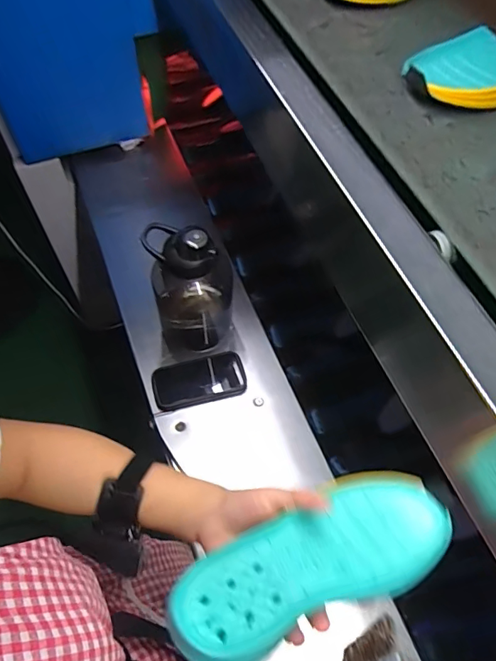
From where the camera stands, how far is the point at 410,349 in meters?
0.773

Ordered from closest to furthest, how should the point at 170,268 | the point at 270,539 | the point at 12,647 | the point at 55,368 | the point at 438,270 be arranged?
1. the point at 12,647
2. the point at 270,539
3. the point at 438,270
4. the point at 170,268
5. the point at 55,368

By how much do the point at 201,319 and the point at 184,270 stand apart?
0.127m

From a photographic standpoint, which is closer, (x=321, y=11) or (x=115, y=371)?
(x=321, y=11)

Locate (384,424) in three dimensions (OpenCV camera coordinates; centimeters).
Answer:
(23.6, 17.2, 80.1)

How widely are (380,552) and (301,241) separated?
0.764 metres

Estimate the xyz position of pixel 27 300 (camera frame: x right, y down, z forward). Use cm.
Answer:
(-76.8, -8.6, 158.8)

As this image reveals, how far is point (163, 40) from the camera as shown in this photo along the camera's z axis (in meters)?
1.038

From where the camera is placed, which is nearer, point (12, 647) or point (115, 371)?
point (12, 647)

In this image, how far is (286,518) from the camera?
13.53 inches

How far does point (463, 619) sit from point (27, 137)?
1595 mm

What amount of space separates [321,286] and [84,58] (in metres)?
0.776

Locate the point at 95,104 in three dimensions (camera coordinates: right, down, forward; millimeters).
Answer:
(-410, -578, 1317)

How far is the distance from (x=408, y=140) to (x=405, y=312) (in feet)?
1.216

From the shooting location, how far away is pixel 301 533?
33.8cm

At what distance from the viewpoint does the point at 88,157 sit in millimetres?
1134

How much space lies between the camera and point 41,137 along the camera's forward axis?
1435mm

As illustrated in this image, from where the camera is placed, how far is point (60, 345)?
1673 mm

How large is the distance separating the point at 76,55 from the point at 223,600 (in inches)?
48.07

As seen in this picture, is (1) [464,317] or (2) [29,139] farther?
(2) [29,139]

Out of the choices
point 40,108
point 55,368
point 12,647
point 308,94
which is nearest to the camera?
point 12,647

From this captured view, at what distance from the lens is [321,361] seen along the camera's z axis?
0.872m

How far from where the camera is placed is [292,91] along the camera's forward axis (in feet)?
1.676
